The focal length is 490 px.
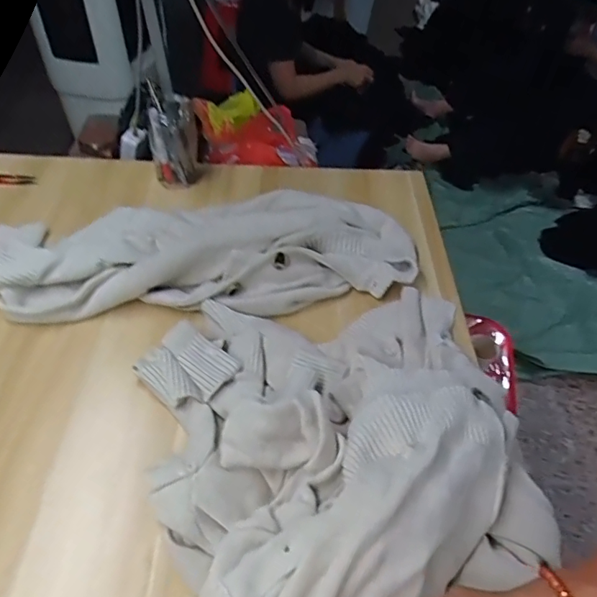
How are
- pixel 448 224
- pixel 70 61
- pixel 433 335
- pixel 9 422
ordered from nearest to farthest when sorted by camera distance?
pixel 9 422 < pixel 433 335 < pixel 70 61 < pixel 448 224

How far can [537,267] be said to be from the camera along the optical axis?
1.92 metres

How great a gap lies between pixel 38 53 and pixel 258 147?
122.3cm

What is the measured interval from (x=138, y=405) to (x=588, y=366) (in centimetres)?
145.7

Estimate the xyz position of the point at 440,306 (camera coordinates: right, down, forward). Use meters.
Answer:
(0.221, 0.012, 0.755)

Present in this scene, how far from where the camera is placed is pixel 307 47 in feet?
6.21

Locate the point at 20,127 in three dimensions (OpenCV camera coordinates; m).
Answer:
(-0.914, -0.560, 1.627)

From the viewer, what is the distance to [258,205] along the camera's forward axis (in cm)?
80.6

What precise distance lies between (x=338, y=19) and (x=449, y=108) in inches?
27.40

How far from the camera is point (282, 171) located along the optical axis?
38.48 inches

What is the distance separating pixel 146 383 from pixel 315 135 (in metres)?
1.54

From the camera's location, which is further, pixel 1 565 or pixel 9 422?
pixel 9 422

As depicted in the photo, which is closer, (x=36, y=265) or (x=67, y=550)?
(x=67, y=550)

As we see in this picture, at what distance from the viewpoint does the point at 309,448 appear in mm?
522

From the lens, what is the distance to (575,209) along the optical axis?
2.15 metres

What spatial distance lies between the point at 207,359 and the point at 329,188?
0.51 meters

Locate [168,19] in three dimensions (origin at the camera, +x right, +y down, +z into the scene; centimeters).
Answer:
(-50.5, -108.2, 193.4)

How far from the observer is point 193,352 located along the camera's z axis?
2.085 ft

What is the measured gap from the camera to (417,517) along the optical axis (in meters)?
0.45

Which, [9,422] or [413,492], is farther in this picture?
[9,422]

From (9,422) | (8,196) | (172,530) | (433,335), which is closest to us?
(172,530)

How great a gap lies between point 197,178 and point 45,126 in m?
1.10

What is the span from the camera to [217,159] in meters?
1.03
